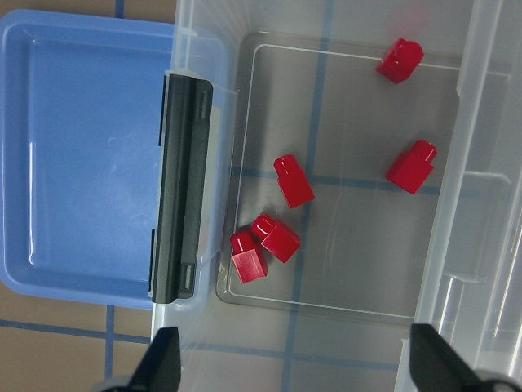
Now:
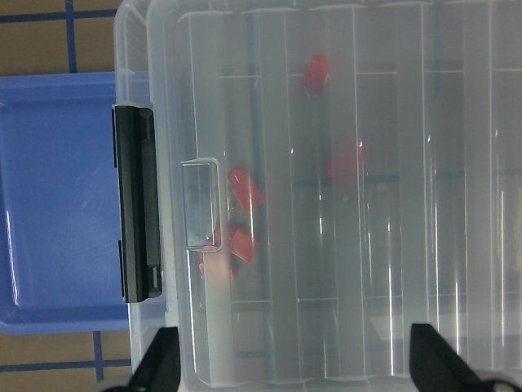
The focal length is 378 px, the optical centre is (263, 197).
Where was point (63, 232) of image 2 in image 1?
[87, 194]
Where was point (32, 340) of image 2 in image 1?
[43, 300]
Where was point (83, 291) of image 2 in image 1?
[102, 260]
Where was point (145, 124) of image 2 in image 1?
[202, 100]
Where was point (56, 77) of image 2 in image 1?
[100, 21]
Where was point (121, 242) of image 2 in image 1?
[156, 232]
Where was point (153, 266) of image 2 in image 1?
[188, 265]
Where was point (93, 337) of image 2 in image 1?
[106, 310]
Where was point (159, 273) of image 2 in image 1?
[193, 273]
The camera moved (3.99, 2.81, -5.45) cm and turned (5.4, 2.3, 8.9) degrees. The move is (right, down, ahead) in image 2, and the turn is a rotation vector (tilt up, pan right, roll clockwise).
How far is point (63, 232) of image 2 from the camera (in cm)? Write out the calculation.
Match in image 1: (87, 194)
Lens distortion: small
Corrected for the turn = (87, 194) rotated by (-5.4, -2.3, -8.9) degrees = (71, 259)
Disparity in y = 259 - 232 = 27 px
Pixels from centre = 259 - 197 = 62 px
Depth = (focal length · move down - pixels from centre · move ahead) / disparity = (378 · 2.81 - 62 · (-5.45)) / 27 = (1062.18 - (-337.9)) / 27 = 1400.08 / 27 = 51.9 cm
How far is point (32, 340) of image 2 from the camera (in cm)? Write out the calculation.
Match in image 1: (43, 300)
Lens distortion: small
Corrected for the turn = (43, 300) rotated by (-5.4, -2.3, -8.9) degrees = (37, 379)
Disparity in y = 379 - 340 = 39 px
Pixels from centre = 379 - 197 = 182 px
Depth = (focal length · move down - pixels from centre · move ahead) / disparity = (378 · 2.81 - 182 · (-5.45)) / 39 = (1062.18 - (-991.9)) / 39 = 2054.08 / 39 = 52.7 cm
